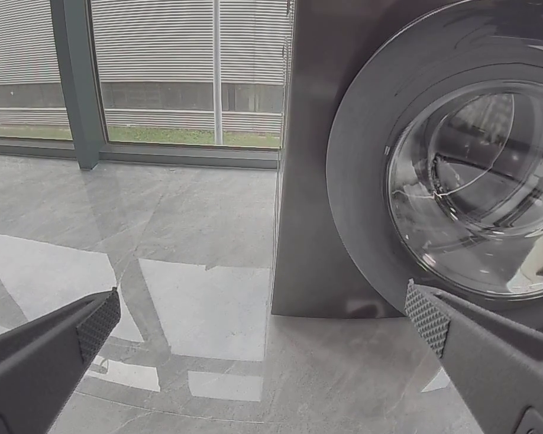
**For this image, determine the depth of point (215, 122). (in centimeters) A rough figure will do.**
Around 121 centimeters

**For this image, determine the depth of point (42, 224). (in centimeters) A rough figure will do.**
Around 90 centimeters

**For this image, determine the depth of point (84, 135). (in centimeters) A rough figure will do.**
Around 109 centimeters

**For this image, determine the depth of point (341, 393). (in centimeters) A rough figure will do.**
Around 61 centimeters

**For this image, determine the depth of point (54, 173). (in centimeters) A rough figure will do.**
Around 114 centimeters

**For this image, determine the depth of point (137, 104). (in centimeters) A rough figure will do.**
Around 116 centimeters

